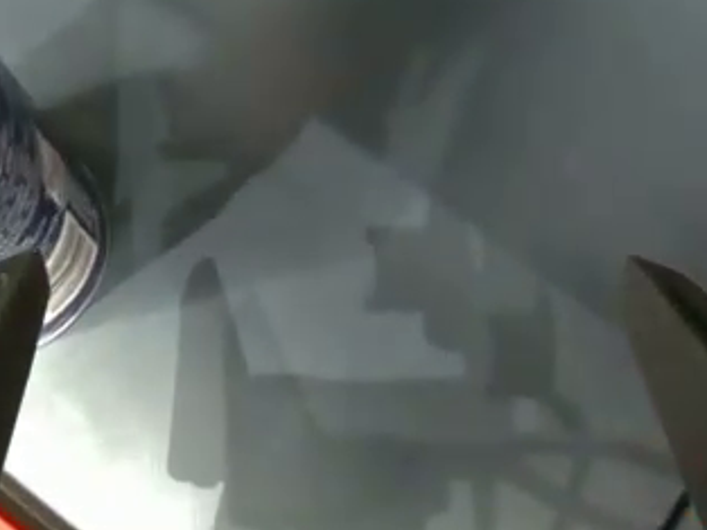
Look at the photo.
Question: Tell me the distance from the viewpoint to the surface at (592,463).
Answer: ~8.7 inches

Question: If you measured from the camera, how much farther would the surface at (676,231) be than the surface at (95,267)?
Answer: ~1.6 inches

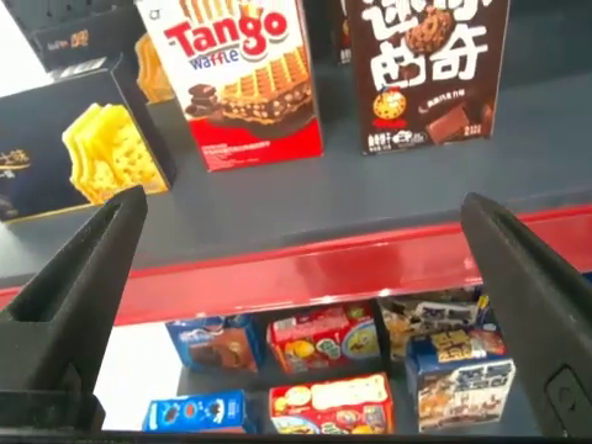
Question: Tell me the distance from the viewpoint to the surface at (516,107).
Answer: ~12.7 inches

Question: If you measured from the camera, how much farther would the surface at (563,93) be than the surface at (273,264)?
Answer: ~2.4 inches

